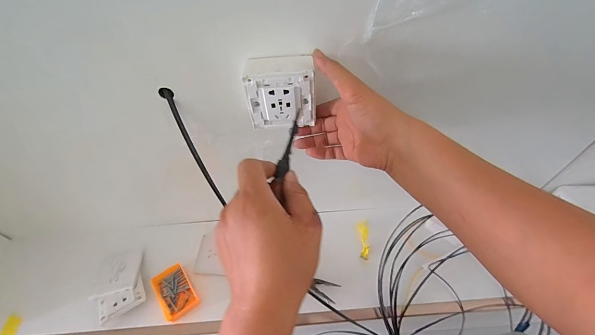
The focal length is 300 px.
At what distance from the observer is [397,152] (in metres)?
0.302

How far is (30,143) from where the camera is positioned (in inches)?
28.22

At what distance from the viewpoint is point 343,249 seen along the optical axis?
61.5 centimetres

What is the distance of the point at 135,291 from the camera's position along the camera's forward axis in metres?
0.574

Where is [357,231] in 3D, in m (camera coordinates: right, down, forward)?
(0.129, 0.138, 0.638)

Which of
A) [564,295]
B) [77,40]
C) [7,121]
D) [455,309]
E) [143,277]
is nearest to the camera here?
[564,295]

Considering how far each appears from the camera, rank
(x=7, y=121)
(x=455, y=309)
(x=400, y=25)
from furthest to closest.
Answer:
(x=7, y=121) → (x=455, y=309) → (x=400, y=25)

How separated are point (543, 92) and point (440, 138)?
0.616 m

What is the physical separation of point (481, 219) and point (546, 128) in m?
0.655

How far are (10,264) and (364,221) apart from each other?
0.785m

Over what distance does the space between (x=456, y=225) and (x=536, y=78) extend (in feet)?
2.117

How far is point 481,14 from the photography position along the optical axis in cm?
72.7

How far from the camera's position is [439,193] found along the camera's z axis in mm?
284

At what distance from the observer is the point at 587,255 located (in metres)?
0.221

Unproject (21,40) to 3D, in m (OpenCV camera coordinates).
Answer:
(-0.685, -0.313, 0.733)

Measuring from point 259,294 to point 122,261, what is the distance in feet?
1.756

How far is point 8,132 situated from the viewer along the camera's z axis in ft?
2.250

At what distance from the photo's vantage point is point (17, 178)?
2.274 feet

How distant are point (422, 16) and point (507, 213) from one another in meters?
0.216

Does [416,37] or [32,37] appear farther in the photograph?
[32,37]

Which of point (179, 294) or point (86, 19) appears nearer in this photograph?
point (179, 294)

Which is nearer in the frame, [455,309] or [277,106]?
[277,106]

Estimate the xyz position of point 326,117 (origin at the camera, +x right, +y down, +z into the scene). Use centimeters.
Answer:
(3.9, -6.8, 40.2)
